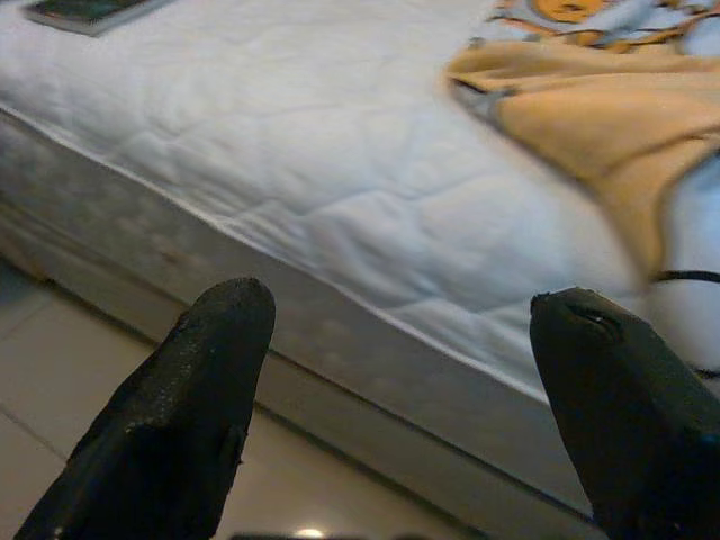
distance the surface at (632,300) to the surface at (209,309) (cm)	32.5
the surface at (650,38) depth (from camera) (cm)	50.4
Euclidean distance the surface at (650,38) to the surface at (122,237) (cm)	72.7
